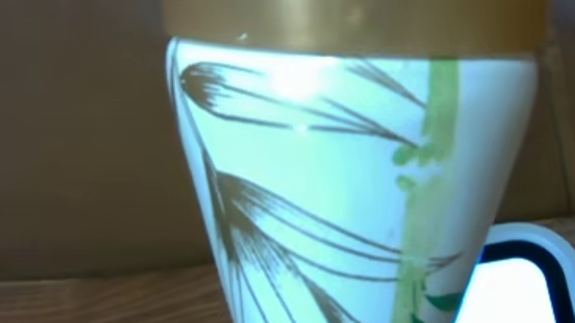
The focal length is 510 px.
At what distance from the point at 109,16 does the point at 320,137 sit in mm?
179

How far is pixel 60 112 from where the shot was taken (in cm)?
27.0

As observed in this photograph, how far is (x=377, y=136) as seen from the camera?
0.062 m

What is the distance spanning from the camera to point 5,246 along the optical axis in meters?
0.414

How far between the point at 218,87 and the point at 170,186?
0.830 feet

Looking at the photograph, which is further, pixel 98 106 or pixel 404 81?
pixel 98 106

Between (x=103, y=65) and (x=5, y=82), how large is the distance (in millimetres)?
56

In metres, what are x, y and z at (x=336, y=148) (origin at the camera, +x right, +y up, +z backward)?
(0.006, 0.001, -0.062)

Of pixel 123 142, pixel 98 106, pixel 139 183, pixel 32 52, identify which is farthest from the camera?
pixel 139 183

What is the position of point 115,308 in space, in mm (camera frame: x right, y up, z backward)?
(-132, -114, -409)

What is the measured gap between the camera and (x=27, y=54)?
24.0 cm

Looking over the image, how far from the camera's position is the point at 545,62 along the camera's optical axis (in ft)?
0.650

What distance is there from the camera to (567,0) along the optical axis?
0.577ft

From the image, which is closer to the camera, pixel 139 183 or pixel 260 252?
pixel 260 252

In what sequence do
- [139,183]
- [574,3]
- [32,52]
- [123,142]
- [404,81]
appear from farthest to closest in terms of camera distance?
[139,183] > [123,142] > [32,52] > [574,3] > [404,81]

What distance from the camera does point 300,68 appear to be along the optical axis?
2.41 inches

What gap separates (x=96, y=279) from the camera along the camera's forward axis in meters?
0.441

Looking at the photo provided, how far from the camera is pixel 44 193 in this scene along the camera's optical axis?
340 millimetres

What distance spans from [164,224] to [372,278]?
0.993ft

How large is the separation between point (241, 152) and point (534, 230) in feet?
0.503

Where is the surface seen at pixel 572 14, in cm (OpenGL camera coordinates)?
(10.6, 5.5, -18.0)

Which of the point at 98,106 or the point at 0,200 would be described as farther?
the point at 0,200
